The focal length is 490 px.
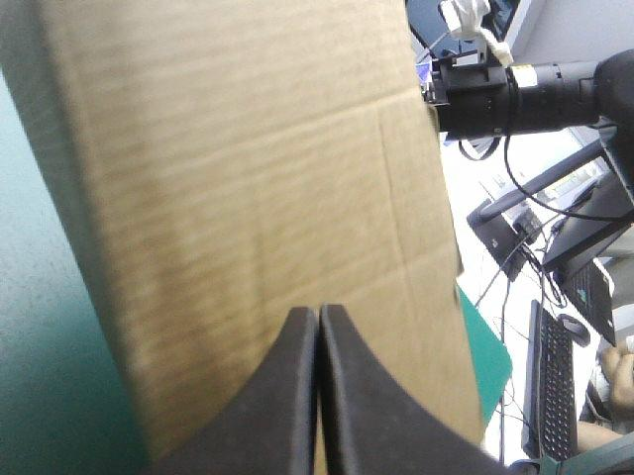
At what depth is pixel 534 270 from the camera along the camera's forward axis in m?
1.156

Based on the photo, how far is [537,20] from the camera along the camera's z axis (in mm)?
2183

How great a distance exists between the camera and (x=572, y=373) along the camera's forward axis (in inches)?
37.49

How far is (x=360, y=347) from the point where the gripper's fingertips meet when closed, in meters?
0.028

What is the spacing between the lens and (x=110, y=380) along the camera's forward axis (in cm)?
42.7

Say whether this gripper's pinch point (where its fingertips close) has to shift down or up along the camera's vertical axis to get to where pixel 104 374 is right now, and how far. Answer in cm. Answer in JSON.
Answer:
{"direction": "down", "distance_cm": 10.8}

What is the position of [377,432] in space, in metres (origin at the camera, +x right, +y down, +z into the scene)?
(0.009, 0.030, 0.067)

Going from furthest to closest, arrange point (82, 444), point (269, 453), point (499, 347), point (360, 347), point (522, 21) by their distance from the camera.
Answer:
point (522, 21) → point (499, 347) → point (82, 444) → point (360, 347) → point (269, 453)

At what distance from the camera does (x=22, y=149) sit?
1.626 ft

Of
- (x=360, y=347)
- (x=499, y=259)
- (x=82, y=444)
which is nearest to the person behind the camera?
(x=360, y=347)

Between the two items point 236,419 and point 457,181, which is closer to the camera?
point 236,419

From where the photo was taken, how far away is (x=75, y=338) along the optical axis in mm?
428

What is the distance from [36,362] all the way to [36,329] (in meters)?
0.029

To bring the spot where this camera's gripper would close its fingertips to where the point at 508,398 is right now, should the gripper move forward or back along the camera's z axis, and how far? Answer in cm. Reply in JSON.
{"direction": "forward", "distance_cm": 68.7}

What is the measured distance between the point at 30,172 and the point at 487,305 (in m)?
0.784

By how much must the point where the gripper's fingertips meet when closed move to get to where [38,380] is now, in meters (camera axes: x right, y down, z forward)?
(-0.220, 0.102, 0.273)

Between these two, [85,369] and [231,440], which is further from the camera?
[85,369]

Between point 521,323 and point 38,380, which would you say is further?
point 521,323

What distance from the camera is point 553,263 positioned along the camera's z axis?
112.5cm

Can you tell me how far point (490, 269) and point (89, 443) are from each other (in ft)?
2.760

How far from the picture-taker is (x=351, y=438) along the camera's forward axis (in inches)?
2.59

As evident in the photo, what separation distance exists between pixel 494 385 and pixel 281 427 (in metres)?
0.715

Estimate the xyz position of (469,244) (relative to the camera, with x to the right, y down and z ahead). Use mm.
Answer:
(327, 67, 1030)

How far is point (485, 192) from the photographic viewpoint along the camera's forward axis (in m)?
1.247

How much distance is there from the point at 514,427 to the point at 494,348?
0.138m

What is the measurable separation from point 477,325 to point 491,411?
0.136 m

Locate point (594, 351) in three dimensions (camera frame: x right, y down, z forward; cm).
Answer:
(62.5, 30.9, 109.9)
